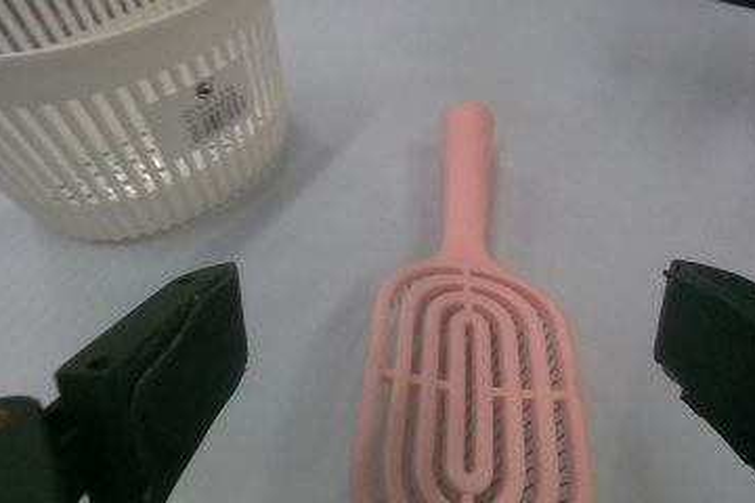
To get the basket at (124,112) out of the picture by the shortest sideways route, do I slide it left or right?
left

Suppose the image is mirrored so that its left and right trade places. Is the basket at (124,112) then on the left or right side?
right

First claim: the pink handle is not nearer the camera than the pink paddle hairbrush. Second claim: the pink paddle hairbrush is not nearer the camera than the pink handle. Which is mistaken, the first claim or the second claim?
the second claim

